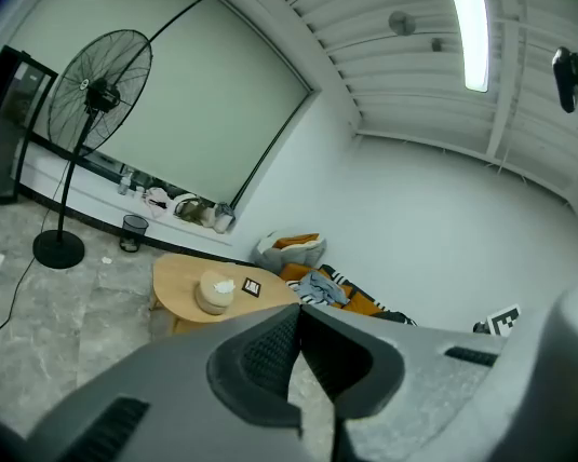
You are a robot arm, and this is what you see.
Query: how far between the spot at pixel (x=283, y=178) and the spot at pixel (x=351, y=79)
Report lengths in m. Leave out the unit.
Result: 1.61
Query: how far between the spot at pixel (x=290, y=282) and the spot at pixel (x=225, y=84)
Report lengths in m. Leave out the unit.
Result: 2.16
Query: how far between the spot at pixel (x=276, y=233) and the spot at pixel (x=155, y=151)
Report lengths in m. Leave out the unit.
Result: 1.68
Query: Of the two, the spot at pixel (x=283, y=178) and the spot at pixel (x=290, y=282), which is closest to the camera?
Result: spot at pixel (x=290, y=282)
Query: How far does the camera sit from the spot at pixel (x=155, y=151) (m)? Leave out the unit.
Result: 1.21
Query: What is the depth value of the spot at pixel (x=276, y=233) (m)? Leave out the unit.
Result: 2.21
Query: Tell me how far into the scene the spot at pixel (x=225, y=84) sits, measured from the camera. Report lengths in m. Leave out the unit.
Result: 1.25
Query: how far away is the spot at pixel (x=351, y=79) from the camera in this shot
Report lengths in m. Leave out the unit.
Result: 1.52
